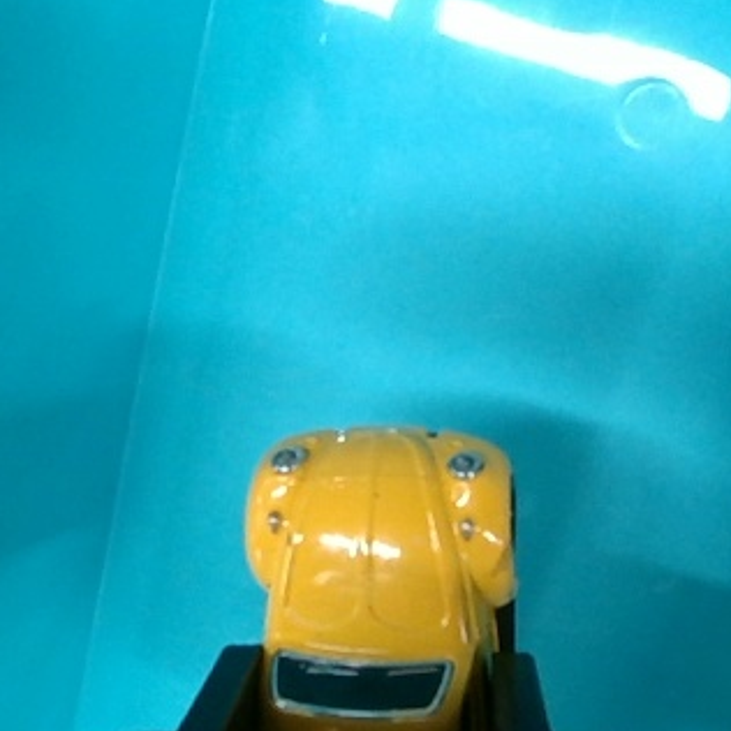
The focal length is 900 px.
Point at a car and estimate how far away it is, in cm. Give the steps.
Location: (371, 639)
Endpoints: (262, 683), (491, 683)
Apparent size = 491 − 262 = 229 px
True size ≈ 3.7 cm
Depth = focal length × true size ÷ apparent size = 900 × 3.7 ÷ 229 = 14.5 cm
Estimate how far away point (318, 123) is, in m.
0.23
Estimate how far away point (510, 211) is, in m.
0.22
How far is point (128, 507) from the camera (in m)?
0.26
